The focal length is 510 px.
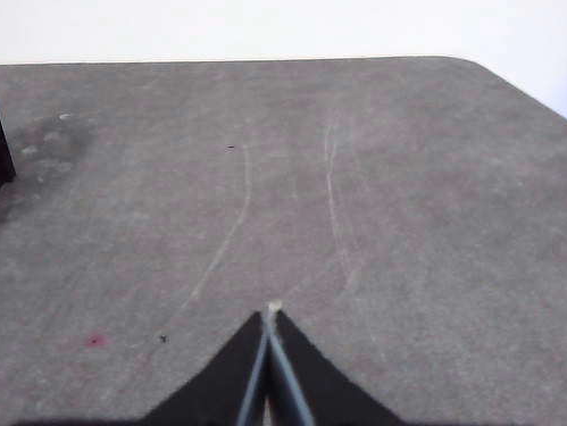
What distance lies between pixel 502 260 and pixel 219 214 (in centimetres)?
20.3

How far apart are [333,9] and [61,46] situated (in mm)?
368

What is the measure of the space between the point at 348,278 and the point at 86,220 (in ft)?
0.641

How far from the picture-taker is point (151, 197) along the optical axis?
406 mm

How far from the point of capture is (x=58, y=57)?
68.6 centimetres

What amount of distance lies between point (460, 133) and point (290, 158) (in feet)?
0.613

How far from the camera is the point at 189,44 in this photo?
0.706 meters

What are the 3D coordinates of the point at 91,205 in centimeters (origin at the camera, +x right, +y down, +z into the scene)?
(-14.8, -0.6, 39.3)

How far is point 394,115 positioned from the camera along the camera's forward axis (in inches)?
22.43

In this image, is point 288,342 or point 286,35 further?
point 286,35

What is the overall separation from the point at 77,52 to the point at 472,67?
54.0 centimetres

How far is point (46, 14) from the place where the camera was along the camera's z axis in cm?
65.8

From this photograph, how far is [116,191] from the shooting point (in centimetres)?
41.1

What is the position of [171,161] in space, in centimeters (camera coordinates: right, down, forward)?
(-10.1, -4.6, 46.0)

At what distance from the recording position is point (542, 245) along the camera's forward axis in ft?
1.202

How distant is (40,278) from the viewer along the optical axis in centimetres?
31.8

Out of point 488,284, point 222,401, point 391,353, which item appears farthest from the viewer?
point 488,284

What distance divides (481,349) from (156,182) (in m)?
0.277

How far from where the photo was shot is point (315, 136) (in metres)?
0.516

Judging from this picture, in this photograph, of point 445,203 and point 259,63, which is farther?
point 259,63

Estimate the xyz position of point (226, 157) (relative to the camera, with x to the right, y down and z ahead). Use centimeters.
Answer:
(-5.2, -5.1, 47.0)

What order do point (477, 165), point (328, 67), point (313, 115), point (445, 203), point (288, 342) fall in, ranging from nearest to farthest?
point (288, 342)
point (445, 203)
point (477, 165)
point (313, 115)
point (328, 67)

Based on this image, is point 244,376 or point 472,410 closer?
point 244,376
